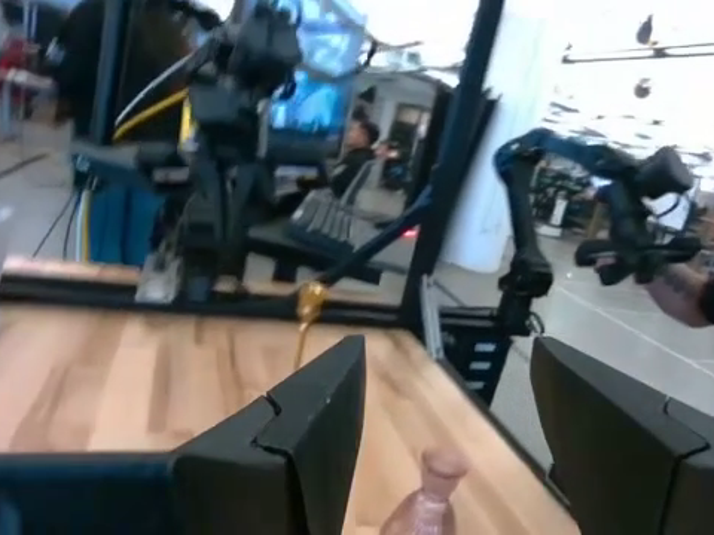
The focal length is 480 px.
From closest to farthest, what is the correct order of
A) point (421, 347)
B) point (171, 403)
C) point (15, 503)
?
point (15, 503)
point (171, 403)
point (421, 347)

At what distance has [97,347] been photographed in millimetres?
488

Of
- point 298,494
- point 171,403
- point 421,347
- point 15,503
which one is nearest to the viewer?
point 15,503

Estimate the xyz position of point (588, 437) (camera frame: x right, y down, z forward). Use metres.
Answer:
(0.039, 0.028, 0.076)

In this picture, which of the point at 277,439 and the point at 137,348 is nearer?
the point at 277,439

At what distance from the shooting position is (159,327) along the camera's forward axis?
546 mm

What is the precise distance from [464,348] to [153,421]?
63.2 cm

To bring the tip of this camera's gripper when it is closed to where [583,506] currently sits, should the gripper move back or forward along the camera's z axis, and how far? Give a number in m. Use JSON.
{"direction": "back", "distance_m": 0.029}

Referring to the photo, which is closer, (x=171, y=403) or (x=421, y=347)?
(x=171, y=403)

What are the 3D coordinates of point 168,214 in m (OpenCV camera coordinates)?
(-0.261, -0.074, 0.705)

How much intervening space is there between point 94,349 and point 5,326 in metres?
0.080

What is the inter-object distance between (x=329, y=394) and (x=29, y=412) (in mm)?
411

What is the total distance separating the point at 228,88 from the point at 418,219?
16.75 inches

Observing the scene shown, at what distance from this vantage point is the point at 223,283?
686mm

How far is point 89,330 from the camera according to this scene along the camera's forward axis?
50.6 centimetres

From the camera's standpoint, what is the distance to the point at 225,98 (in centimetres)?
48.4

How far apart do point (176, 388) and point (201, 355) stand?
0.199 ft

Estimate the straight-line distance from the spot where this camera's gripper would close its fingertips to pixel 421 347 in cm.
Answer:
59.2

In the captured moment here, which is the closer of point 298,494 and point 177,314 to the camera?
point 298,494

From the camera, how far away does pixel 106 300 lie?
1.851 ft

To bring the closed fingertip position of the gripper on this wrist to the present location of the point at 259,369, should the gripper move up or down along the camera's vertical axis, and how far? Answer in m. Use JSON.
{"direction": "down", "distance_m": 0.089}

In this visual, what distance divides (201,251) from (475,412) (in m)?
0.437

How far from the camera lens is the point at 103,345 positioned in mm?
492

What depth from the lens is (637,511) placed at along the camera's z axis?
0.063 meters

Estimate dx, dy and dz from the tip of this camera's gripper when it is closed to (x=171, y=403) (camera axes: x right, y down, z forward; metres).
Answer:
(-0.185, 0.101, 0.337)

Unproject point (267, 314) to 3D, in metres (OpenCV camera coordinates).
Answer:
(-0.115, 0.061, 0.642)

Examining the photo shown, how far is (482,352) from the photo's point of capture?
933mm
